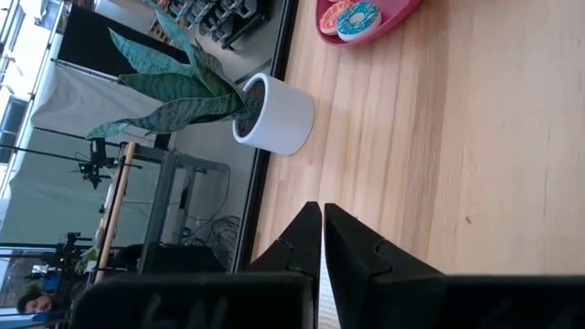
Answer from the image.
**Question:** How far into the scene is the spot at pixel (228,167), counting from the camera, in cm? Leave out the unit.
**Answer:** 266.2

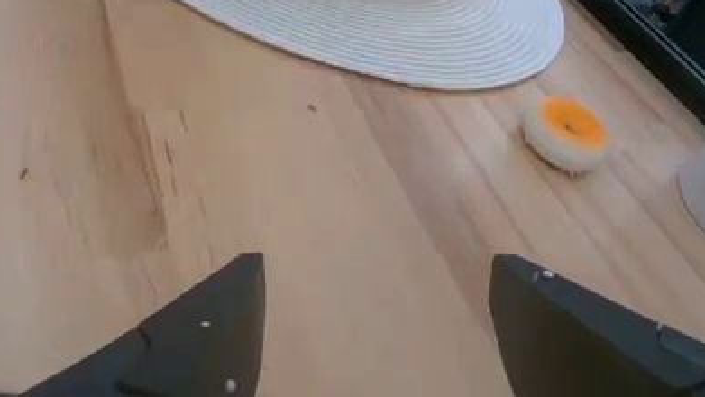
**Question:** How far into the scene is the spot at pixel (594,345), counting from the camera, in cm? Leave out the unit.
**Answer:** 7.6

